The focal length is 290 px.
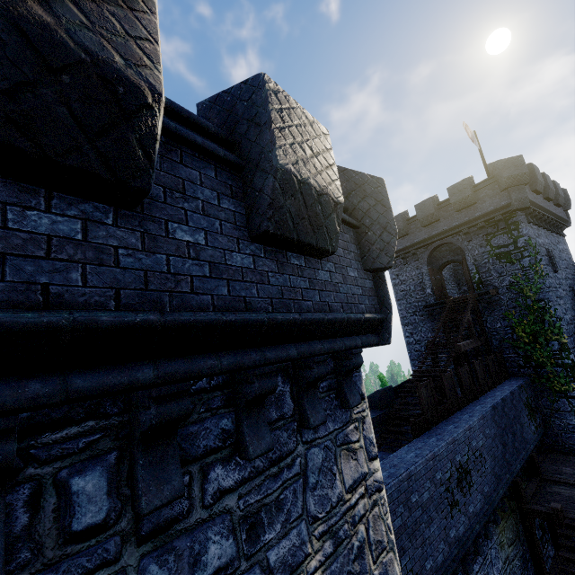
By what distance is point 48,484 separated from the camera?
1.79 m

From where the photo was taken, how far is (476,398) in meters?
13.8

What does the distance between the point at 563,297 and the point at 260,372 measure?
23.2 m

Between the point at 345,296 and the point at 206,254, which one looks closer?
the point at 206,254

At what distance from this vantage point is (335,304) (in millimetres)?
4043

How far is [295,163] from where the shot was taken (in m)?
3.11

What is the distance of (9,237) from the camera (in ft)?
5.15

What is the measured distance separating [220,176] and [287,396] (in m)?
2.65

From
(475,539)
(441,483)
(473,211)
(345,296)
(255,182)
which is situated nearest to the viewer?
(255,182)

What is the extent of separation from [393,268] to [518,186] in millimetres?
9799

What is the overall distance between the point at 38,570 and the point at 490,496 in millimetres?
13433

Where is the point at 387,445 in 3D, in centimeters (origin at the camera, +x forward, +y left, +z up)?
(1217, -424, -668)

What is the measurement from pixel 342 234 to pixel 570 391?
19305 millimetres

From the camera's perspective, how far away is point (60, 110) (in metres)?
1.58

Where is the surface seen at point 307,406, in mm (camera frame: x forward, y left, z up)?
(3588, -252, -1486)

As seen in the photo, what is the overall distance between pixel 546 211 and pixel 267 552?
25.9 meters

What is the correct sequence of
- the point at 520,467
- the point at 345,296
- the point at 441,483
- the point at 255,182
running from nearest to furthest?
the point at 255,182 → the point at 345,296 → the point at 441,483 → the point at 520,467

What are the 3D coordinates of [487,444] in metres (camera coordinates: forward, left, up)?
(11.15, -7.75, -6.08)

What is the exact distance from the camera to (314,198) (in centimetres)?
337

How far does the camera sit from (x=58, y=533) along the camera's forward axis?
5.80 feet

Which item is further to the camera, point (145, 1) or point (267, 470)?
point (267, 470)

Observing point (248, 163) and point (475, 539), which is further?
point (475, 539)

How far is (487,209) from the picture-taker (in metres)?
18.6
